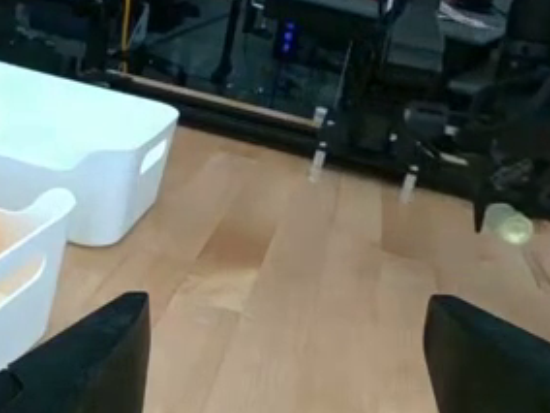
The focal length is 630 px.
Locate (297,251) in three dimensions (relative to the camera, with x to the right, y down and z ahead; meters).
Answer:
(0.018, 0.037, 0.528)

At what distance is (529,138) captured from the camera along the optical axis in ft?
1.473

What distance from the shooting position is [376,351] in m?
0.420

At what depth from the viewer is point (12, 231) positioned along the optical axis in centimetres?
35.4

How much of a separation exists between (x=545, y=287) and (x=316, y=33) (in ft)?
2.798

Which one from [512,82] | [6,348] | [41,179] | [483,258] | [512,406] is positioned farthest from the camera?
[483,258]

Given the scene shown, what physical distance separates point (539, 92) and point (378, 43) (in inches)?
10.42

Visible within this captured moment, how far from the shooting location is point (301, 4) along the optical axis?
50.63 inches

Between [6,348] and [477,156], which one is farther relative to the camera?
[477,156]

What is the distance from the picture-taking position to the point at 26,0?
2.036 m

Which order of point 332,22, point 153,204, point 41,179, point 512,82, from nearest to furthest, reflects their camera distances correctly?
point 41,179, point 512,82, point 153,204, point 332,22

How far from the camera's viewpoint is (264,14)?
1334 millimetres

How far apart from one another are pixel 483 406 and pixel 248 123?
0.700 meters

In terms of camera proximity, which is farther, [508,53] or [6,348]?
[508,53]

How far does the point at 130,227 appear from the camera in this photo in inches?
19.55

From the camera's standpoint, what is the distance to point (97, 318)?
3.64 inches

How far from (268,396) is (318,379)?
1.52 inches

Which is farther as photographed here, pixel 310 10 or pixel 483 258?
pixel 310 10

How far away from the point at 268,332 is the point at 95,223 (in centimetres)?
14.7

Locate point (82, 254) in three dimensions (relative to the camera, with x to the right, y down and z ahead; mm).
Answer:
(-139, 35, 443)

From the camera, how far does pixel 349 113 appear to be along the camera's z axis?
0.734 m

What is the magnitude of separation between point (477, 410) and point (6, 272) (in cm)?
24.2

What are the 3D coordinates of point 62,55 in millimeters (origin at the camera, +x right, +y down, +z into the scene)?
(-779, -553, 2257)
